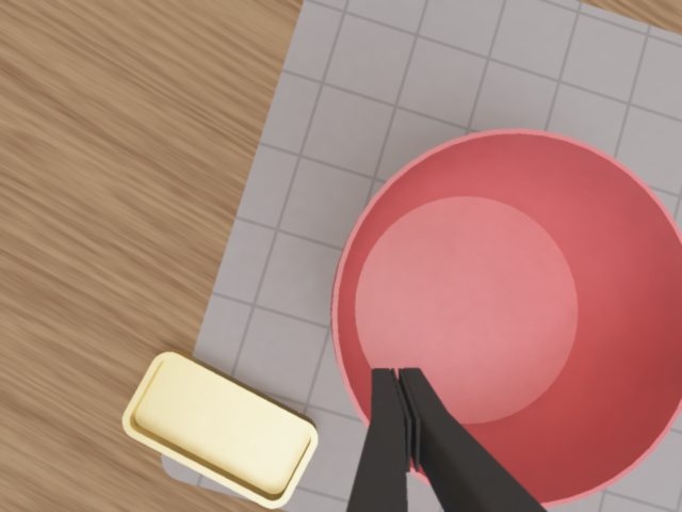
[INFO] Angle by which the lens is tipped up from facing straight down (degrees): 5
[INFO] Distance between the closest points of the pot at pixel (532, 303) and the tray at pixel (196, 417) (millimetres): 26
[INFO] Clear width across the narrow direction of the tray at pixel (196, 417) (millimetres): 31
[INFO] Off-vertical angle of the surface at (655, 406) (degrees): 1
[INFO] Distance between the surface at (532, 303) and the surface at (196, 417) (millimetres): 149
